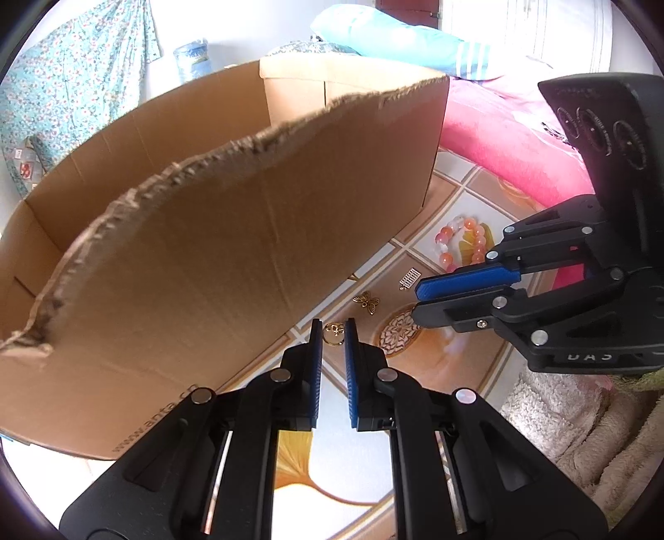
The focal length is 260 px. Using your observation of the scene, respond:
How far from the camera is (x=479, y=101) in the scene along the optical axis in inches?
13.54

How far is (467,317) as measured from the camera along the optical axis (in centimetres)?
10.8

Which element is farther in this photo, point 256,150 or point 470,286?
point 470,286

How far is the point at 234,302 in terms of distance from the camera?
0.092 meters

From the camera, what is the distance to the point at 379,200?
133mm

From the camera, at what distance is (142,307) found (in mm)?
58

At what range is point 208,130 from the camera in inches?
8.93

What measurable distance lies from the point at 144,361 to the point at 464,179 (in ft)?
0.898

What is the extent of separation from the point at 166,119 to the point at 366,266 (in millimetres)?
240

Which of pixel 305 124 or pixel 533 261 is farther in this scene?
pixel 533 261

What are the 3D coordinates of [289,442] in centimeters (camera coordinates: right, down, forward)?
(-2.3, 9.0, 10.4)

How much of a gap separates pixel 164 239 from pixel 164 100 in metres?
0.229

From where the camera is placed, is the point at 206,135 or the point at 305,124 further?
the point at 206,135

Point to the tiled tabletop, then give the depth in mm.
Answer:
(419,253), 176 mm

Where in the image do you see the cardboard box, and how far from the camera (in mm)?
(232,233), 72 mm

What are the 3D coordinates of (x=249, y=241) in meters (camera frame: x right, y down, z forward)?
(-0.027, -0.007, 0.080)

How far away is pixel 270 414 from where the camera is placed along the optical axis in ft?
0.199

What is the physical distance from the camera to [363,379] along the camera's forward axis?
8.0 centimetres

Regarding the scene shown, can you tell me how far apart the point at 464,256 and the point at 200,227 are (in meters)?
0.174
